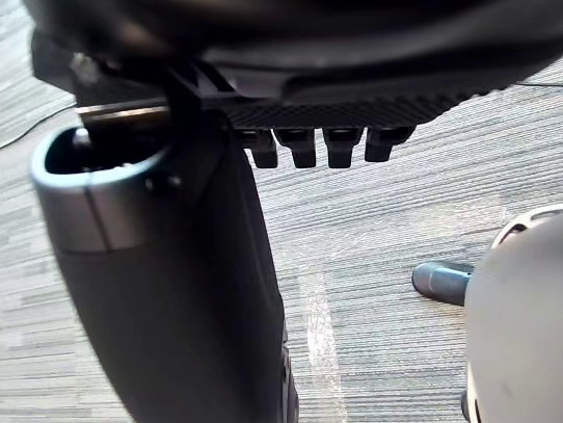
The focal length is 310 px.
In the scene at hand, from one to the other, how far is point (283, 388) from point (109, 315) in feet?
0.168

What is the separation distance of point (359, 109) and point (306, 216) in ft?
1.823

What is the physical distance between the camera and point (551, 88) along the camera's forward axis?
47.2 centimetres

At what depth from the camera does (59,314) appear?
860 mm

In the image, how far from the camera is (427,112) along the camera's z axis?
0.060m

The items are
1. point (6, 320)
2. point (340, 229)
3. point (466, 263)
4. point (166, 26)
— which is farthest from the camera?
point (6, 320)

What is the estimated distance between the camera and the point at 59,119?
0.966 meters

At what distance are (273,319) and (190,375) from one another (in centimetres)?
2.3

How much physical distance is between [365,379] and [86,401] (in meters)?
0.677

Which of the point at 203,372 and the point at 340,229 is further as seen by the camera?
the point at 340,229

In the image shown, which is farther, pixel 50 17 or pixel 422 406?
pixel 422 406

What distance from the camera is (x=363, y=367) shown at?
1.799 feet

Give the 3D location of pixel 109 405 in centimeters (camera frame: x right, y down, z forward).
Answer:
(-39.3, 44.7, 76.0)

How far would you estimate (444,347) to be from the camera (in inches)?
19.64

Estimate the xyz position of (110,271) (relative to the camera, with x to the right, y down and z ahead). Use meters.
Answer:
(-0.023, 0.008, 0.044)

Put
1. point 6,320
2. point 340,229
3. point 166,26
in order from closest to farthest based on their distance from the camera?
point 166,26 → point 340,229 → point 6,320

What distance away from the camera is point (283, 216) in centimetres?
63.5

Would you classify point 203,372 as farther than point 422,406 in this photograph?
No

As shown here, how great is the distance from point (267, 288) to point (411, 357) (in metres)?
0.554

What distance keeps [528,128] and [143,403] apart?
2.059 ft

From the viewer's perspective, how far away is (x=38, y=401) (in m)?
0.857

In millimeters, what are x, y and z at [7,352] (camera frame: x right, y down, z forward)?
(-761, 394, 929)

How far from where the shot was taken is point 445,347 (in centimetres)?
49.9
